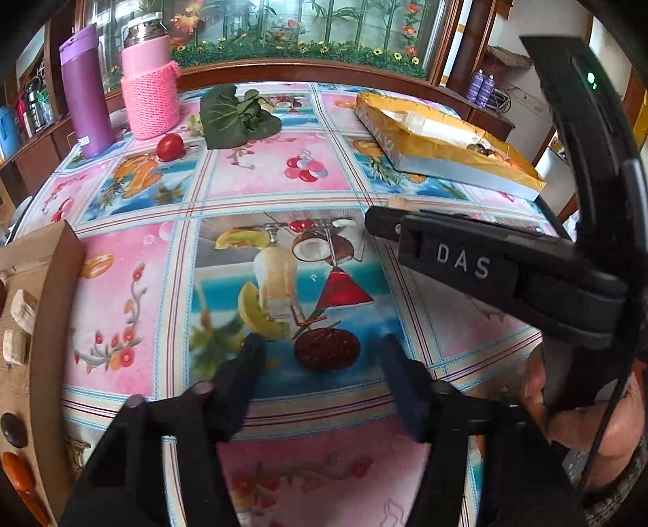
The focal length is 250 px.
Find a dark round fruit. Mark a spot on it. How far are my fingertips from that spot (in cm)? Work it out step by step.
Where the fingertips would meet: at (322, 337), depth ≈ 13.1 cm
Dark round fruit: at (322, 348), depth ≈ 12.8 cm
Forward = object depth − fingertip depth = 12.8 − 13.1 = -0.3 cm
Right of the fingertips ≈ 0.0 cm
Down from the fingertips ≈ 0.5 cm
Distance = √(forward² + right² + down²) = √((-0.3)² + 0.0² + 0.5²) = 0.6 cm
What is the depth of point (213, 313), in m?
0.131
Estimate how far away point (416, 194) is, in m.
0.223
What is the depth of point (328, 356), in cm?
12.6
